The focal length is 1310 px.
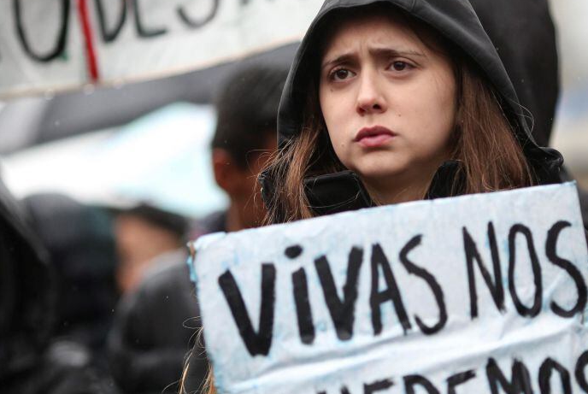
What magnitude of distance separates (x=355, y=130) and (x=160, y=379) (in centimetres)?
264

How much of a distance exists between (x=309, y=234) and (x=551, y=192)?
1.49 feet

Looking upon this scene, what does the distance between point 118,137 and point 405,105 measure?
6731 millimetres

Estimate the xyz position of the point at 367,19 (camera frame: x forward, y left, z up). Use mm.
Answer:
(2699, -151, 366)

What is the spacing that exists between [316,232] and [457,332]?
1.03ft

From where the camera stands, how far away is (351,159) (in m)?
2.63

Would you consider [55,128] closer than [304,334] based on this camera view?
No

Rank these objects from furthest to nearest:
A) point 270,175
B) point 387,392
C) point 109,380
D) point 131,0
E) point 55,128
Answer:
point 55,128 > point 109,380 > point 131,0 > point 270,175 > point 387,392

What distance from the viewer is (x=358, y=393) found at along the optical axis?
232 centimetres

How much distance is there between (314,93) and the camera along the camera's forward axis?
2.87m

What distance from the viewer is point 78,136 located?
9.99 m

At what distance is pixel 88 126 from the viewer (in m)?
10.2

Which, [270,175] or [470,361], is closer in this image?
[470,361]

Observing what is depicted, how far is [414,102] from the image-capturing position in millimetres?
2624

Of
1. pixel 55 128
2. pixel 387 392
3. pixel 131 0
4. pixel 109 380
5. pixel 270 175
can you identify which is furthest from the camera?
pixel 55 128

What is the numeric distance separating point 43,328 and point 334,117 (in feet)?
6.98

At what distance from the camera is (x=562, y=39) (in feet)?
97.7

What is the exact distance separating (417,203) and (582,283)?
0.34 meters

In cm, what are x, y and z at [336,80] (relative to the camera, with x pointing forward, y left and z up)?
(272, -9, 24)

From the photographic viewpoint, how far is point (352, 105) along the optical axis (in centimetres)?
263

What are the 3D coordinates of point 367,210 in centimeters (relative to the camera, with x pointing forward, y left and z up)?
(238, -13, -2)

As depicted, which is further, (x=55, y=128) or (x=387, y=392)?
(x=55, y=128)

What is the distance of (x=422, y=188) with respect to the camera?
270 cm
